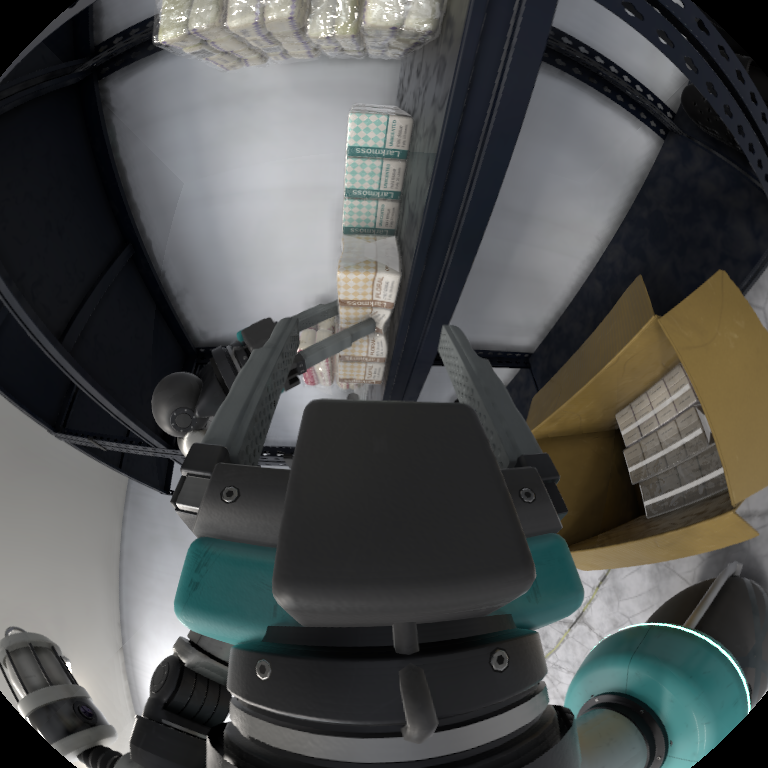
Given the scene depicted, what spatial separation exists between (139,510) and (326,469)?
251.8 centimetres

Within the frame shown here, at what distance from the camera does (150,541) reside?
1434mm

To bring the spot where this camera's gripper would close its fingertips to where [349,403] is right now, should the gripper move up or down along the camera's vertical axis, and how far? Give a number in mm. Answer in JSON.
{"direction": "down", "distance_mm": 32}

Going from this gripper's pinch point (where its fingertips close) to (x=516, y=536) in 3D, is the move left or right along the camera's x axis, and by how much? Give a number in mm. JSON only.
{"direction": "right", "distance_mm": 24}

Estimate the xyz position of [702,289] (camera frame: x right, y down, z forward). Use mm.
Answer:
(388, -115, 195)

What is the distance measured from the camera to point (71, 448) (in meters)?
1.059

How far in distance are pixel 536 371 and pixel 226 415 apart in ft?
3.367

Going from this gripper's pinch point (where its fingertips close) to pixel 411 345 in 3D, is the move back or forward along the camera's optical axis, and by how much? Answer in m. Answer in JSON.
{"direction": "forward", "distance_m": 0.190}

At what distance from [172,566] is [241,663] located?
2.305 meters

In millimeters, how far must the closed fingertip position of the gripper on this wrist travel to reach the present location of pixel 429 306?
155

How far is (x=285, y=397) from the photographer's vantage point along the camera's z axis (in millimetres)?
1174

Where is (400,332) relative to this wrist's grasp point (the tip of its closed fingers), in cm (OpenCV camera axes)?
(2.6, -2.9, 16.2)

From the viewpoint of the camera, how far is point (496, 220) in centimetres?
56.1

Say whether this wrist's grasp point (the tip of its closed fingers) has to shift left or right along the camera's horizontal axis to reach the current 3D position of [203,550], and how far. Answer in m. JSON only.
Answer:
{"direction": "left", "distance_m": 0.026}

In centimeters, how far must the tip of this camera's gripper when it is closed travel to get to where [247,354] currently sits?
16.9

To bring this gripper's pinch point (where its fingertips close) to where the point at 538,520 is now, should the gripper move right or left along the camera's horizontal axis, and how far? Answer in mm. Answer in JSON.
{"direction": "right", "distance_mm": 42}

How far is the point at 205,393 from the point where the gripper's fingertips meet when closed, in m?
0.190

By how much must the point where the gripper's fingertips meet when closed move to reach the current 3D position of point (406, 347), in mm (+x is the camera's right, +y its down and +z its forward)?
(35, -16, 193)

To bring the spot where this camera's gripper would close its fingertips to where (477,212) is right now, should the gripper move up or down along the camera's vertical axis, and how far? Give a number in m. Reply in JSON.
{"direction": "up", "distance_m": 0.109}

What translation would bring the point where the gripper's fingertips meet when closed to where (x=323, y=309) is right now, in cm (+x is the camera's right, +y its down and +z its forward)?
(-6.6, -6.2, 18.3)
